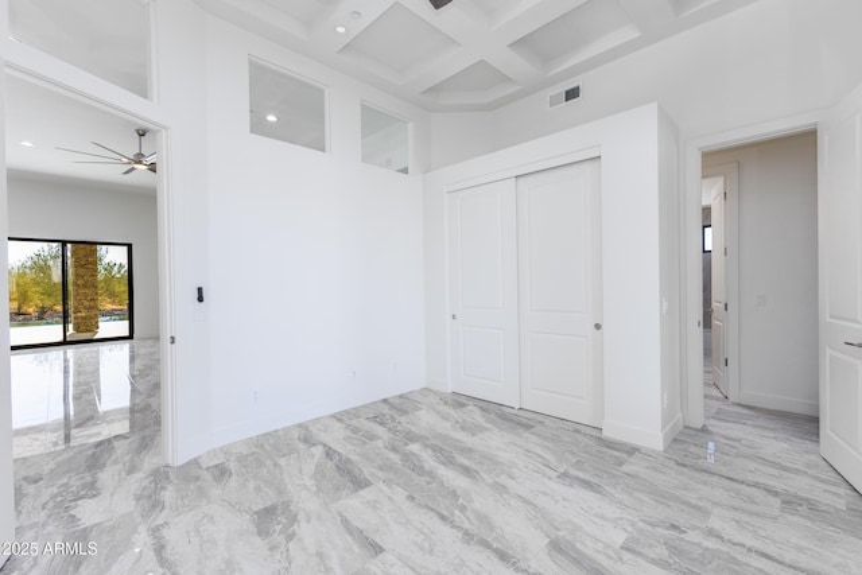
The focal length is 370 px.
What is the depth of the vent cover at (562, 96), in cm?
416.8
